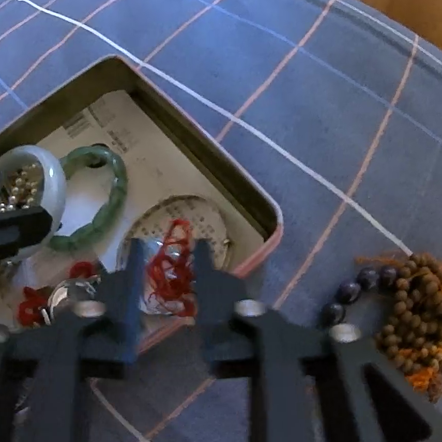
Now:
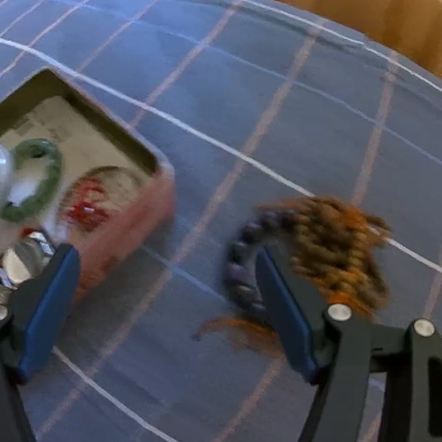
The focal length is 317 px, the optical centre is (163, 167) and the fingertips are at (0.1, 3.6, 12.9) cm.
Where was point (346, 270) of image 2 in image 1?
[436, 345]
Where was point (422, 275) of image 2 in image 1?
out of view
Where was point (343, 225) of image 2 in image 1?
out of view
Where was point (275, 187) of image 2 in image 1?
[373, 237]
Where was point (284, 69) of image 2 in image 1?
[382, 90]
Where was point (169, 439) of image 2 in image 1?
out of view
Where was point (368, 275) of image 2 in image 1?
out of view
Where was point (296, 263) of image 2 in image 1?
[390, 332]
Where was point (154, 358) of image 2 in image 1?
[224, 424]
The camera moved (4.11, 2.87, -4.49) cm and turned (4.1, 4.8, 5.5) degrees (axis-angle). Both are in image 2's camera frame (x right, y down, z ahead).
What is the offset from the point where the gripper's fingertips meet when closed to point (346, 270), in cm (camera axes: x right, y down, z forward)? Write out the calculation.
Match in image 1: (436, 345)
Lens distortion: too large to triangulate
Depth ≈ 15.0 cm
Right of the camera ≈ 10.3 cm
Down from the camera ≈ 5.8 cm
Offset = (right, down, depth) - fingertips = (10.3, 5.8, 15.0) - (0.1, 3.6, 12.9) = (10.2, 2.2, 2.1) cm
If I closed now, would that point be between the fingertips? no
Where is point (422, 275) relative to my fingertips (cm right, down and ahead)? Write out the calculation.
Match in image 1: out of view, so can't triangulate
Depth ≈ 15.6 cm
Right of the camera ≈ 18.1 cm
Down from the camera ≈ 7.5 cm
Offset = (right, down, depth) - fingertips = (18.1, 7.5, 15.6) - (0.1, 3.6, 12.9) = (18.0, 3.9, 2.7) cm
If I closed now, would that point be between the fingertips? no
